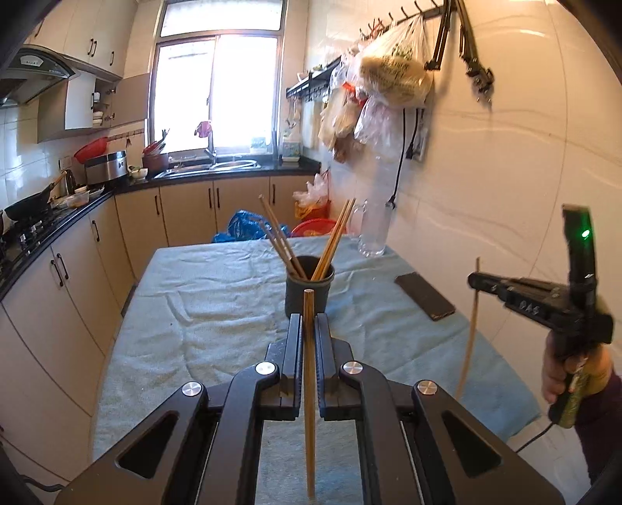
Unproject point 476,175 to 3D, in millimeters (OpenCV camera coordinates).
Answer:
(452, -226, 503)

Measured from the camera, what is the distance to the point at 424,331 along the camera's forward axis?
42.1cm

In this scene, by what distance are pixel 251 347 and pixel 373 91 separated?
0.78 m

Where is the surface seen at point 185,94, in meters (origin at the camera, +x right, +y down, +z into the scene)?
(-1.071, -1.424, 1.499)

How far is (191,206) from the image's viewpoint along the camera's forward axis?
141.6cm

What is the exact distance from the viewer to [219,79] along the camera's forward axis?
4.999 feet

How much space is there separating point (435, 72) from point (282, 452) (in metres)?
0.99

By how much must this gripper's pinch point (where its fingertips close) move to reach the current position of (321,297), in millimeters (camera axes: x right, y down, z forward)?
(21, 31, 274)

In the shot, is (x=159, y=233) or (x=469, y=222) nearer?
(x=469, y=222)

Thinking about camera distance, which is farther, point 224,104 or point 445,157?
point 224,104

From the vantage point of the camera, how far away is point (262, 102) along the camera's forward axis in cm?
175.7

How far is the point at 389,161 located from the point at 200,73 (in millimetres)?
1885

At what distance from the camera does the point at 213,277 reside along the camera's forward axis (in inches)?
20.79

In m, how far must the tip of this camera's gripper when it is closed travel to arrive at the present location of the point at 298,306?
0.28

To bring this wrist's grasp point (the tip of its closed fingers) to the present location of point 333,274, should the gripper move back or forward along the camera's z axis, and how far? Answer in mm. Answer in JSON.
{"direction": "forward", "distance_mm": 268}

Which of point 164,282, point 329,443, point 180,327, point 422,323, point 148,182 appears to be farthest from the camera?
point 148,182

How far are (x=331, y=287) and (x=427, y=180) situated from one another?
493mm

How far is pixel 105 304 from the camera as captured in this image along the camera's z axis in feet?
3.32

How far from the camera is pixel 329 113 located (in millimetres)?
1150

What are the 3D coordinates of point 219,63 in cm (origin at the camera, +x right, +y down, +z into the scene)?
(-78.0, -169.9, 144.0)

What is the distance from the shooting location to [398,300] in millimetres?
509

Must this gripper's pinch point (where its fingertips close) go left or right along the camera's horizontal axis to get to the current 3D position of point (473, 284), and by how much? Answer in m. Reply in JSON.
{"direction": "right", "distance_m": 0.185}

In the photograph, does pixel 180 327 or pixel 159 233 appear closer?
pixel 180 327

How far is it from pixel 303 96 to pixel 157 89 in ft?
4.31

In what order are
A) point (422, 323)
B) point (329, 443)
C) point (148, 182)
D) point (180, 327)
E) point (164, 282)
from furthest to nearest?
point (148, 182), point (164, 282), point (422, 323), point (180, 327), point (329, 443)

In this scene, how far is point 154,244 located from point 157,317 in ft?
4.38

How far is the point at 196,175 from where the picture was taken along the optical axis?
1.35m
